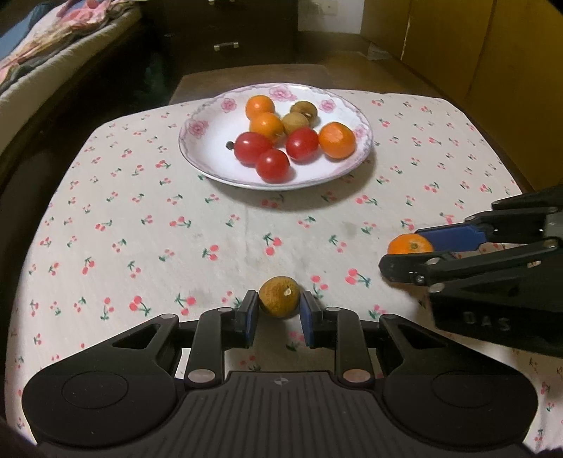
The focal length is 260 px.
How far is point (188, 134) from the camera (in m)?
0.232
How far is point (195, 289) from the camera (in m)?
0.177
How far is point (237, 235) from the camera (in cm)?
20.2
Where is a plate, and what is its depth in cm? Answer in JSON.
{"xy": [364, 141], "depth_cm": 22.0}
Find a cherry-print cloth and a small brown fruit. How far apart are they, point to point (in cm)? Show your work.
Cherry-print cloth: at (140, 229), depth: about 20.4 cm
Small brown fruit: at (279, 297), depth: about 14.6 cm
Gap in the image plane: about 12.7 cm
Depth gap = 20.4 - 14.6 = 5.8 cm
Distance = sqrt(gap in the image plane^2 + depth gap^2) = sqrt(12.7^2 + 5.8^2) = 14.0 cm
